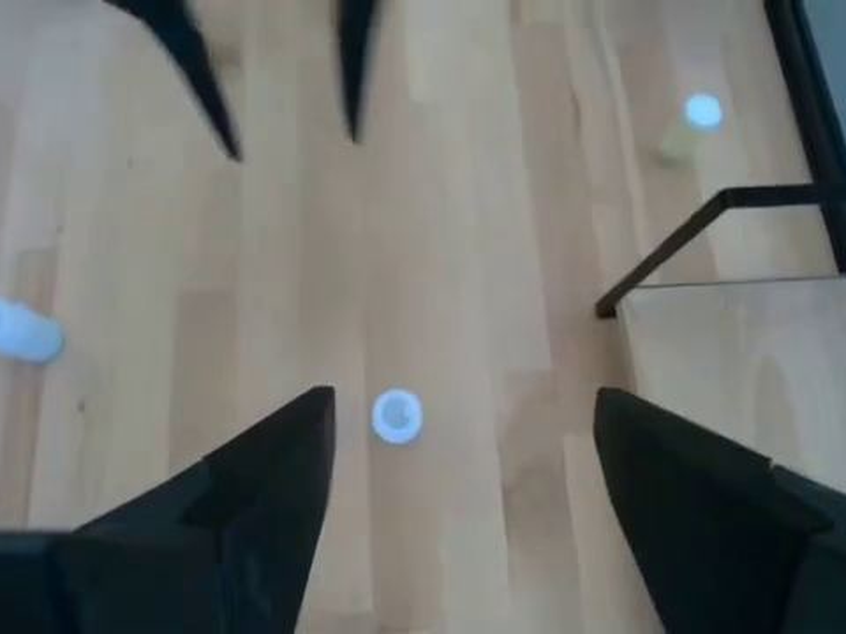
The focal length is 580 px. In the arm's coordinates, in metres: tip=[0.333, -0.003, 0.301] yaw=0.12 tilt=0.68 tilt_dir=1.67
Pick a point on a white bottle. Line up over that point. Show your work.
White bottle: at (7, 328)
Spot straight below the gripper: (414, 482)
Error right in the picture ~ -0.266 m
Error up in the picture ~ 0.092 m
Picture right, in the arm's axes = (cos(yaw), sin(yaw)) = (cos(0.12), sin(0.12)) = (0.993, 0.120)
Picture up, in the arm's axes = (-sin(yaw), cos(yaw)) = (-0.120, 0.993)
Move = error right * picture right + error up * picture up = -0.266 * (0.993, 0.120) + 0.092 * (-0.120, 0.993) = (-0.275, 0.059) m
New position = tip + move = (0.333, -0.003) + (-0.275, 0.059) = (0.058, 0.056) m
Distance to move = sqrt((-0.275)**2 + 0.059**2) = 0.281 m
Lined up to begin with (within 0.02 m)? 0.281 >= 0.02, so no
